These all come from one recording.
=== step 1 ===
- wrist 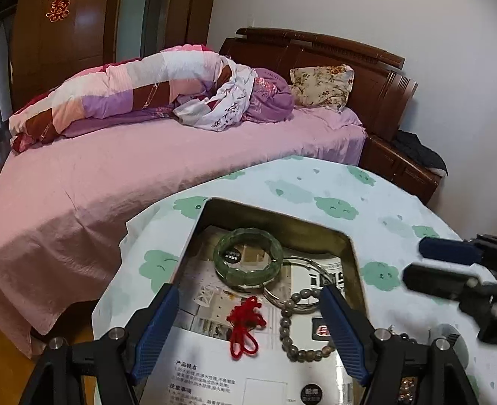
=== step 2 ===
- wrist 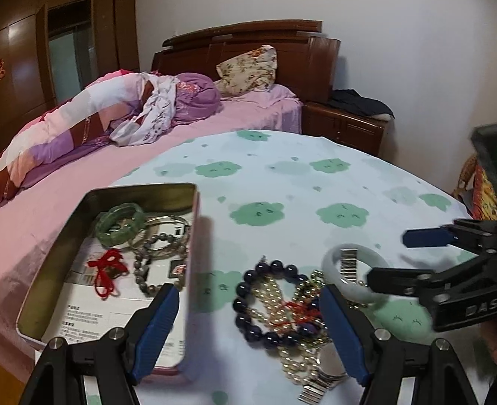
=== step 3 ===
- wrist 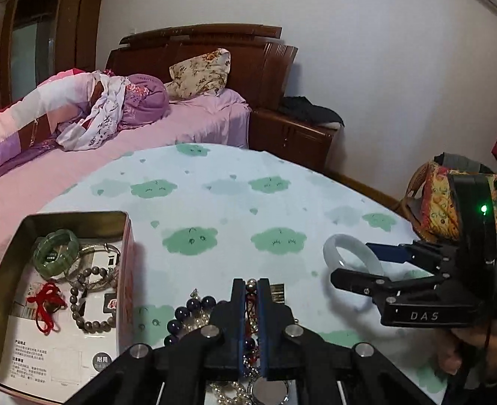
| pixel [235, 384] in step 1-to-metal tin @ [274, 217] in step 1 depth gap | 3.6 inches |
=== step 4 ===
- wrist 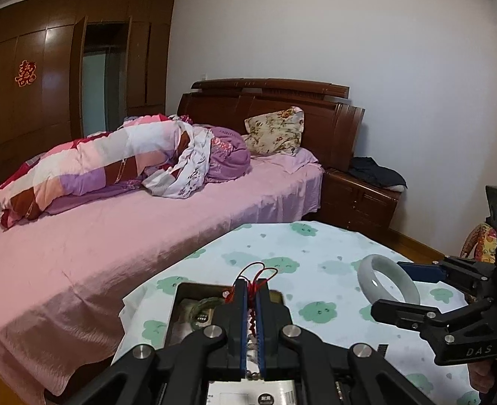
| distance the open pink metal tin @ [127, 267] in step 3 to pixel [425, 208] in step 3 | 40.5 inches |
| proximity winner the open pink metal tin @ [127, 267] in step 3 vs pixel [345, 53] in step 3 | The open pink metal tin @ [127, 267] in step 3 |
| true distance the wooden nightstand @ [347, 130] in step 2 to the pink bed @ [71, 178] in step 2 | 54.6 inches |
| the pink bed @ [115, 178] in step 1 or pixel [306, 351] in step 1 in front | Pixel [306, 351] in step 1 |
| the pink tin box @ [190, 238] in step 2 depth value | 7.0 inches |
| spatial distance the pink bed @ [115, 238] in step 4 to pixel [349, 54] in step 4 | 74.2 inches |
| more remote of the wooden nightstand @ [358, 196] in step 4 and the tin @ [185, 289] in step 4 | The wooden nightstand |
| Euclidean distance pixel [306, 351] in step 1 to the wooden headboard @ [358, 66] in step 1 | 66.2 inches |
